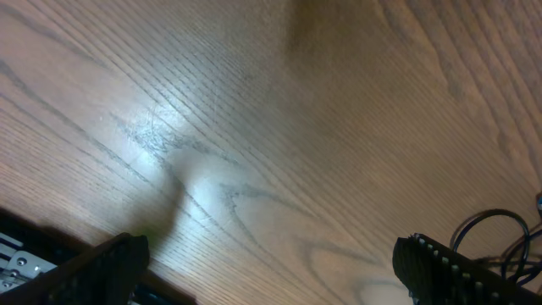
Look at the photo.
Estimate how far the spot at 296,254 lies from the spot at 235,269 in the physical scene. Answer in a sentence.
The distance of the spot at 235,269 from the spot at 296,254 is about 3 inches.
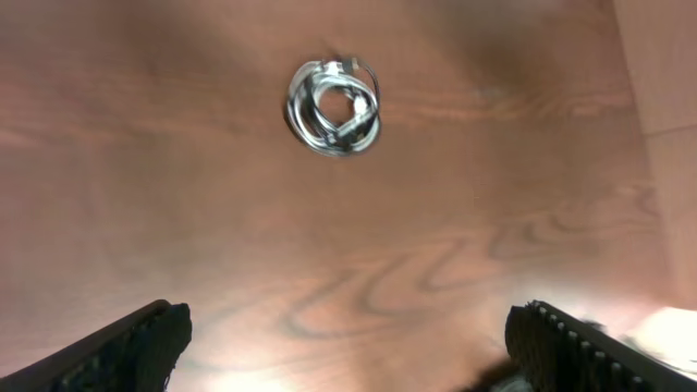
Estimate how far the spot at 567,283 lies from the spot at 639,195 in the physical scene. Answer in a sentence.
The distance of the spot at 639,195 from the spot at 567,283 is about 13 inches.
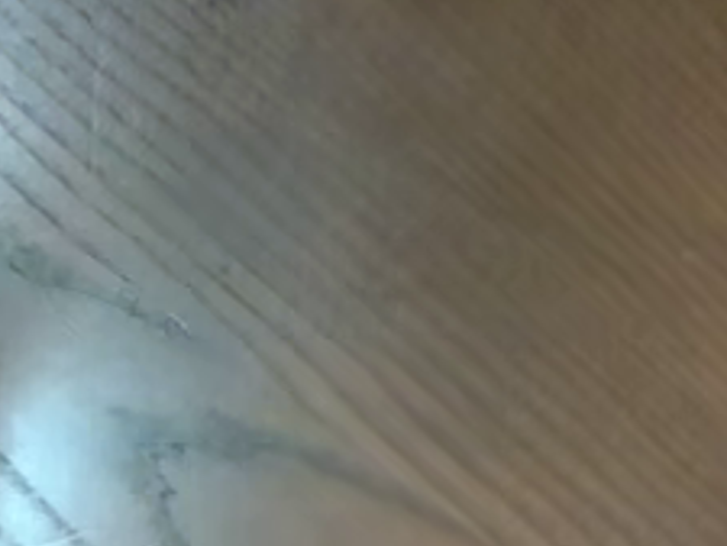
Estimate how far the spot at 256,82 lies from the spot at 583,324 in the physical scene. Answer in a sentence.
The distance of the spot at 583,324 from the spot at 256,82 is about 4 inches.
